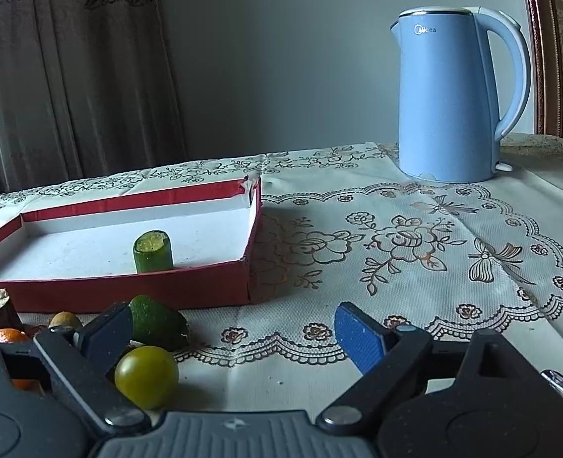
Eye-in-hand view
Prompt: If you measured from the camera, would the green fruit at (147, 376) or the light blue electric kettle at (453, 94) be closer? Reply in plain English.
Response: From the camera's viewpoint, the closer of the green fruit at (147, 376) and the light blue electric kettle at (453, 94) is the green fruit.

Prompt: distance from camera to pixel (222, 333)? Reply in plain English.
Response: From the viewpoint of this photo, pixel (222, 333) is 0.229 metres away.

Prompt: Which is farther out, pixel (69, 177) or pixel (471, 17)? Reply in plain English.
Response: Seen from the camera, of pixel (69, 177) and pixel (471, 17) the further one is pixel (69, 177).

Prompt: What's the camera's distance to pixel (451, 85)? Reply in plain English.
Response: Pixel (451, 85) has a depth from the camera of 0.410 metres.

